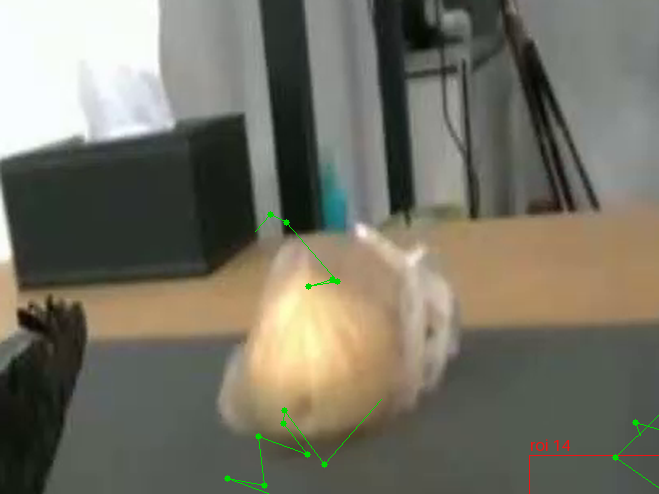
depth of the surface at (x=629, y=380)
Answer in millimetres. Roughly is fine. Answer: The distance from the camera to the surface at (x=629, y=380) is 394 millimetres.
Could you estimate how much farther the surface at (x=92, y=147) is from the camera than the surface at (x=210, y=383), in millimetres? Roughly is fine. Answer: How much farther the surface at (x=92, y=147) is than the surface at (x=210, y=383) from the camera: 229 millimetres.
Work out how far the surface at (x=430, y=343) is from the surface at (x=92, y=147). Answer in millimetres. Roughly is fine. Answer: The estimated distance from the surface at (x=92, y=147) to the surface at (x=430, y=343) is 400 millimetres.
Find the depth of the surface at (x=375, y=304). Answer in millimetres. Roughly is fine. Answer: The estimated depth of the surface at (x=375, y=304) from the camera is 399 millimetres.
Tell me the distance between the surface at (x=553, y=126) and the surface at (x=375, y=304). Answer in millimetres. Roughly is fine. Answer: Straight-line distance, the surface at (x=553, y=126) to the surface at (x=375, y=304): 2422 millimetres.
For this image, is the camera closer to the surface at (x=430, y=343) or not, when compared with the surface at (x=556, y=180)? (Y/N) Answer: Y
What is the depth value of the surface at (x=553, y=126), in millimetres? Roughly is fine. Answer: Along the camera's viewing axis, the surface at (x=553, y=126) is 2684 millimetres out.
